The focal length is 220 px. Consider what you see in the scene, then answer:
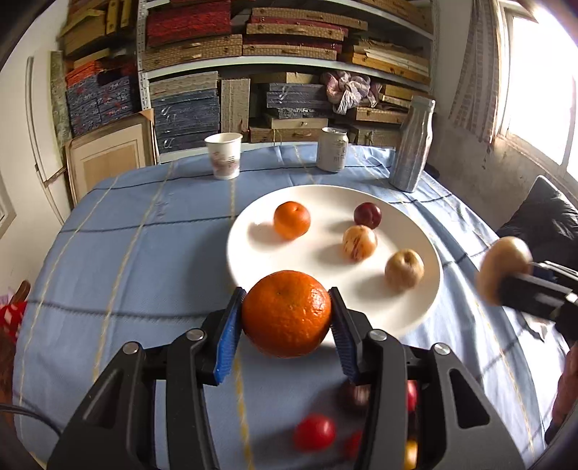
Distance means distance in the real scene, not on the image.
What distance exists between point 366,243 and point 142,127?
3.965 feet

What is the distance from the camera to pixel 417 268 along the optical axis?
20.5 centimetres

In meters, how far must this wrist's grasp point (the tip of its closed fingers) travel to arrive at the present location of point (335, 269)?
0.13

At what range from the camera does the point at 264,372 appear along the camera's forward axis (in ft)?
0.54

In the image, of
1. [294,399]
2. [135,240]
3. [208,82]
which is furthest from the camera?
[208,82]

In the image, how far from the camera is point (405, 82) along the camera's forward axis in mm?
1049

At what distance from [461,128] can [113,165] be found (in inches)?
84.90

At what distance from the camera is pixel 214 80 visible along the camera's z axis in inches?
36.68

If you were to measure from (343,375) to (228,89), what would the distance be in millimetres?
1295

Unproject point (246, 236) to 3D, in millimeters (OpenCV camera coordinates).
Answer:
(-47, -2, 259)

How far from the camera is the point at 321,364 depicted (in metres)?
0.17

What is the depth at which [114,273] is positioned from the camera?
0.23m

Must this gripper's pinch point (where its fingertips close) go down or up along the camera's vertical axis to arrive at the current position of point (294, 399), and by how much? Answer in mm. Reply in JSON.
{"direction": "down", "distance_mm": 97}

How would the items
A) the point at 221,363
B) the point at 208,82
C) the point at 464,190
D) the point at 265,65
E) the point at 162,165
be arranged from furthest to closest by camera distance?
the point at 464,190 > the point at 265,65 > the point at 208,82 > the point at 162,165 > the point at 221,363

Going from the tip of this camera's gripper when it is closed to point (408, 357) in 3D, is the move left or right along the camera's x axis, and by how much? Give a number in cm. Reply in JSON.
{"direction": "right", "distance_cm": 4.6}

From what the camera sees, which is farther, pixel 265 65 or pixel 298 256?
pixel 265 65

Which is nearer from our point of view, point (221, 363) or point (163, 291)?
point (221, 363)

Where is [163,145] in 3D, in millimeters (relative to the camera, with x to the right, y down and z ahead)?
(-713, -538, 1070)

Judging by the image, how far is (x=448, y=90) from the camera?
96.1cm

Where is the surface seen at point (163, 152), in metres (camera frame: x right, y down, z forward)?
(-0.723, -0.504, 1.099)

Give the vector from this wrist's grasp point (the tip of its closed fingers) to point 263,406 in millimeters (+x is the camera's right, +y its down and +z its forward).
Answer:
(-18, 101, 11)

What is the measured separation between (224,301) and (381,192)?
0.35 m

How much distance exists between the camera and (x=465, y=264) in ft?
0.84

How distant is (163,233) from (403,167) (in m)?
0.46

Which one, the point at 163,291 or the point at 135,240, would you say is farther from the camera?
the point at 135,240

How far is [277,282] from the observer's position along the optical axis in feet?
0.34

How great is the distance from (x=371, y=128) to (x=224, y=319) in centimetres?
142.4
